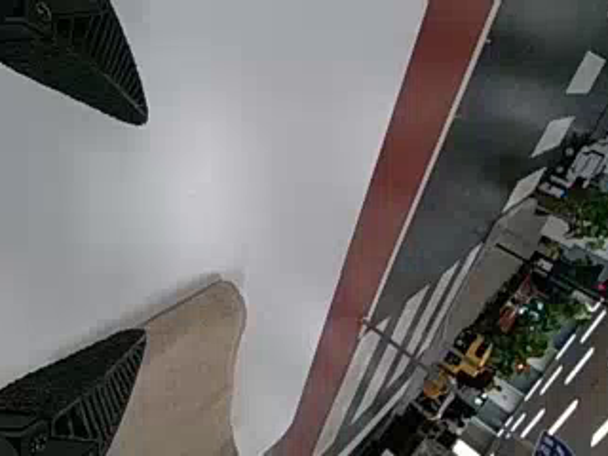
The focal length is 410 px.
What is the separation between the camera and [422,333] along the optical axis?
6.276m

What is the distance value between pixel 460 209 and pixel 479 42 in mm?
2126

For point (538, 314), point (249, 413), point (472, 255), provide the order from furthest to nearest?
1. point (538, 314)
2. point (472, 255)
3. point (249, 413)

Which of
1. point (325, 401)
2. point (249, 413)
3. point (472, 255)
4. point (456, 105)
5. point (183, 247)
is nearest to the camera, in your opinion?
point (183, 247)

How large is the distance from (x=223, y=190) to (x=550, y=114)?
6.392 m

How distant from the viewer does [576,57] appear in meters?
4.978

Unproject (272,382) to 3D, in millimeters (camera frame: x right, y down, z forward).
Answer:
(-48, 240, 638)

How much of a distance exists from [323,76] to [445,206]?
12.276 ft

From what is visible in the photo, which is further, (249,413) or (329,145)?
(249,413)

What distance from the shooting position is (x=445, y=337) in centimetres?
787.0

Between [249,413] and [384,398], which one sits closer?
[249,413]

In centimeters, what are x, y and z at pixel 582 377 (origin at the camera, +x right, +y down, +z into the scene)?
(616.5, 330.4, 894.2)

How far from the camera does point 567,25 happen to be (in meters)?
3.964

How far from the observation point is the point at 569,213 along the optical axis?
24.916ft

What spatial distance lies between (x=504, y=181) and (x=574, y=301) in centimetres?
917.8

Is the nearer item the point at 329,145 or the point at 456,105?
the point at 329,145

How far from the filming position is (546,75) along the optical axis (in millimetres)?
4307

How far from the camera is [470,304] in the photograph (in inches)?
331.34

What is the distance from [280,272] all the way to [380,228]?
8.055 ft

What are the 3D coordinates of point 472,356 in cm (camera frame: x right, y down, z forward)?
(343.7, 262.0, 832.8)

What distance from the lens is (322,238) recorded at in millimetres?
521

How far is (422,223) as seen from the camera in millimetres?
3566

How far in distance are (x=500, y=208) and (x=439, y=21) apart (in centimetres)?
477.4
